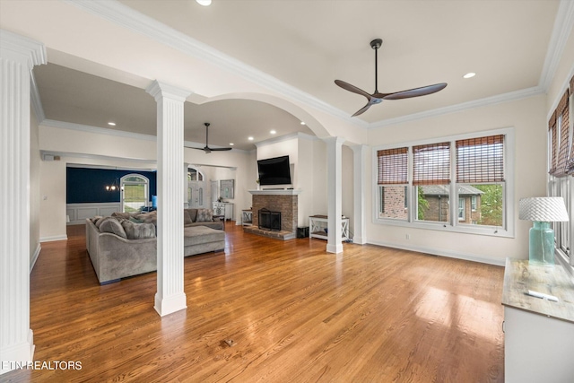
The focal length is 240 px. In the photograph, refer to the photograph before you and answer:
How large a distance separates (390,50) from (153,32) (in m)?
2.68

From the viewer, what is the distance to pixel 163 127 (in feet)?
8.61

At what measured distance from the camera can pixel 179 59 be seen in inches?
106

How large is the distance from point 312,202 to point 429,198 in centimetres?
328

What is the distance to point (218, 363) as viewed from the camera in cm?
190

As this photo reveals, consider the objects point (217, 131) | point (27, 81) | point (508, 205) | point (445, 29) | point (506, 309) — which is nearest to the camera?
point (506, 309)

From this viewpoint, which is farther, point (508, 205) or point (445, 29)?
point (508, 205)

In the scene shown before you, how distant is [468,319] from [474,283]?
1.26m

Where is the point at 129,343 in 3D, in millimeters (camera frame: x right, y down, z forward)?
(-1408, 1356, 2146)

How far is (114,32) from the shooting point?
2.26 metres

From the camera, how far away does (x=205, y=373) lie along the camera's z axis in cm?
179

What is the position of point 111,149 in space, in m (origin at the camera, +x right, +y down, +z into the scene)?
(-4.79, -1.15, 6.55)

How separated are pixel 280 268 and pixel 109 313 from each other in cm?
241

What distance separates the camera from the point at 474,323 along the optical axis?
248cm

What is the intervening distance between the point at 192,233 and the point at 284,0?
14.5ft

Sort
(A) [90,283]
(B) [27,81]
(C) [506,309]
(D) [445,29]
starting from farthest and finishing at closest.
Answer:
1. (A) [90,283]
2. (D) [445,29]
3. (B) [27,81]
4. (C) [506,309]

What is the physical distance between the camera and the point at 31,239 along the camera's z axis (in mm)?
4289

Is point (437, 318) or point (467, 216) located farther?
point (467, 216)

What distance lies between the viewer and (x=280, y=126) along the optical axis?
21.1 ft

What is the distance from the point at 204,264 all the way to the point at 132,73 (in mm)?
3309

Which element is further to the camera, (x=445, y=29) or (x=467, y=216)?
(x=467, y=216)

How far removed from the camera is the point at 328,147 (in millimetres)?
5359

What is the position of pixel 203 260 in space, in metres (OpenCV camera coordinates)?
(-1.66, 1.36, 4.74)
